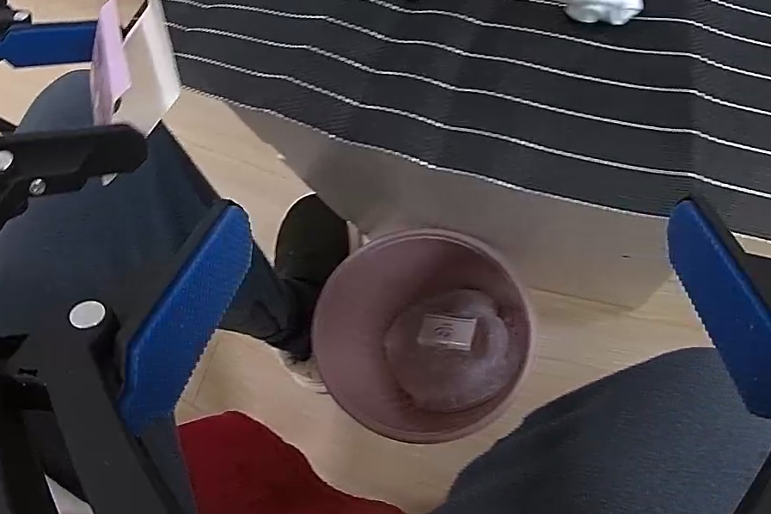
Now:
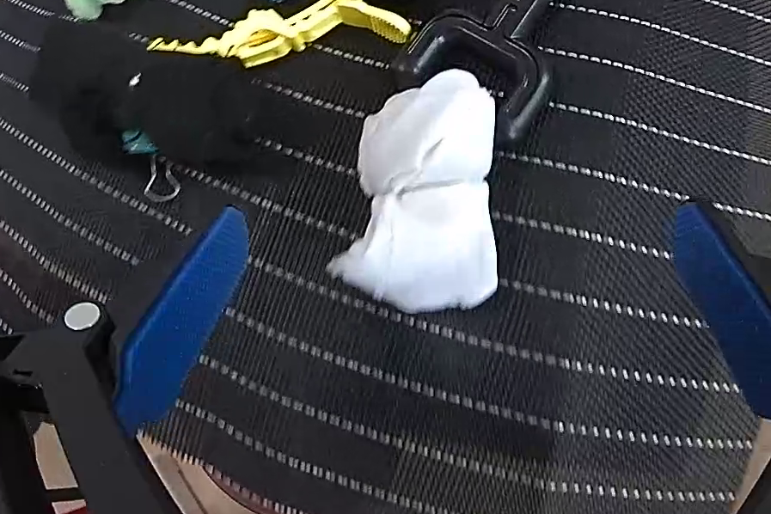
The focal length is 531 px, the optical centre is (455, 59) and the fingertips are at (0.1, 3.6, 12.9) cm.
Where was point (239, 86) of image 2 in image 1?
out of view
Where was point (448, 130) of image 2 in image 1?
out of view
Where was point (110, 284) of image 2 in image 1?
[370, 54]
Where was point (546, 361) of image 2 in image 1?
[677, 54]
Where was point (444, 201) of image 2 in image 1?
out of view
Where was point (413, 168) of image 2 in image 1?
out of view
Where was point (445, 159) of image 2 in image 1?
out of view
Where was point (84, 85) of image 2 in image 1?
out of view
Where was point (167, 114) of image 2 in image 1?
out of view
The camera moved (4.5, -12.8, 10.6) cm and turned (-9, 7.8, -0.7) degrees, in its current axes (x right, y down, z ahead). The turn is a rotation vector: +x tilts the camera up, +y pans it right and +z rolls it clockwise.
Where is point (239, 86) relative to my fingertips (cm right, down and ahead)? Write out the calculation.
Match in image 1: out of view, so can't triangulate
Depth by eye ≈ 15.8 cm
Right of the camera ≈ -6.8 cm
Down from the camera ≈ 0.8 cm
From the fingertips = (right, down, depth) - fingertips = (-6.8, 0.8, 15.8) - (0.1, 3.6, 12.9) = (-6.9, -2.8, 2.9) cm
Would the fingertips close on that exact spot? no
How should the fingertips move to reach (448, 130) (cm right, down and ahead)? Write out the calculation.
Match in image 1: out of view, so can't triangulate
Depth by eye ≈ 13.7 cm
Right of the camera = (x - centre x) · depth / focal length = (448 - 455) · 13.7 / 531 = -0.2 cm
Down from the camera = (y - centre y) · depth / focal length = (130 - 59) · 13.7 / 531 = 1.8 cm
From the fingertips = (right, down, depth) - fingertips = (-0.2, 1.8, 13.7) - (0.1, 3.6, 12.9) = (-0.3, -1.8, 0.8) cm
Would the fingertips close on that exact spot? maybe
